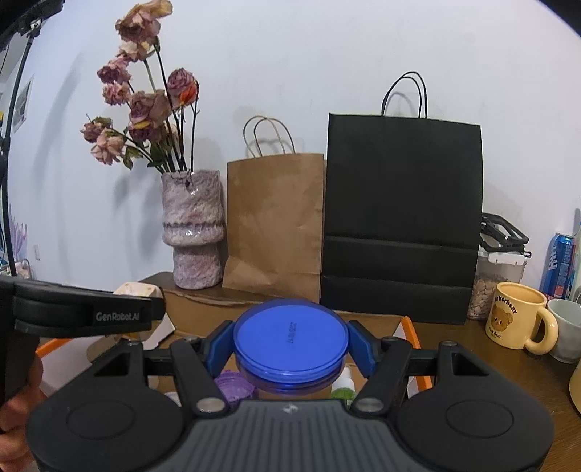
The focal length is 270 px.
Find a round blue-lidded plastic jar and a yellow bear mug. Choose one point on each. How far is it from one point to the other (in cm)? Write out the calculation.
Round blue-lidded plastic jar: pixel (289, 345), depth ~ 12.2 cm
Yellow bear mug: pixel (517, 304), depth ~ 28.1 cm
Difference across the image ~ 32.5 cm
Depth difference = 28.1 - 12.2 = 15.9 cm
Distance = sqrt(difference across the image**2 + depth difference**2) = sqrt(32.5**2 + 15.9**2) = 36.2 cm
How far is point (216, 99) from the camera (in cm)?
53.3
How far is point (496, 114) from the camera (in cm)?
36.8
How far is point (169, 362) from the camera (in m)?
0.086
